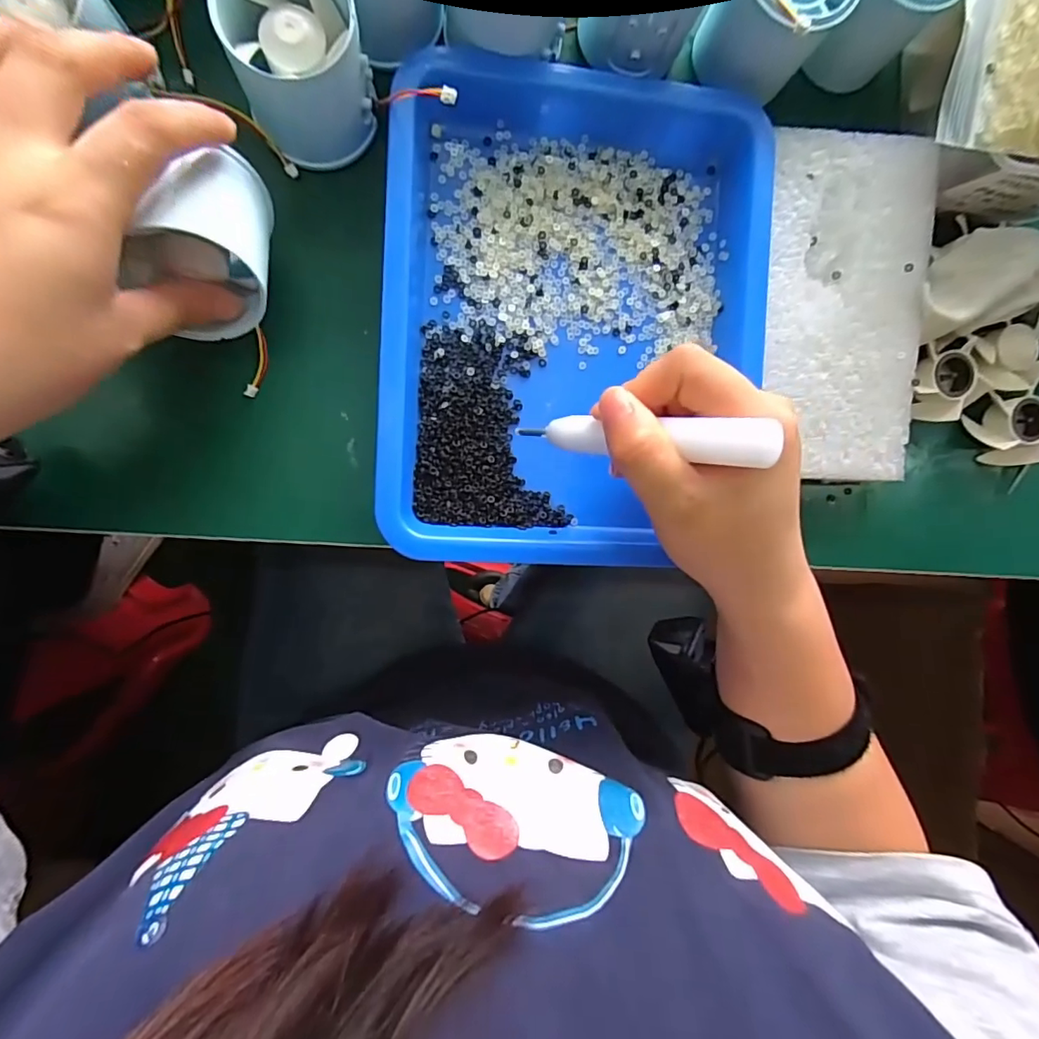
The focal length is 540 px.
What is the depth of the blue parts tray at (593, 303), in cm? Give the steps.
Opposite edges: (573, 66), (573, 564)
Real size ≈ 23.4 cm
Size in pixels = 564 - 66 = 498 px
Distance = focal length × real size / size in pixels = 540 × 23.4 / 498 = 25.4 cm
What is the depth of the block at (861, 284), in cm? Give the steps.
Opposite edges: (859, 133), (838, 481)
Real size ≈ 17.2 cm
Size in pixels = √((859 - 838)² + (481 - 133)²) = 349 px
Distance = focal length × real size / size in pixels = 540 × 17.2 / 349 = 26.6 cm
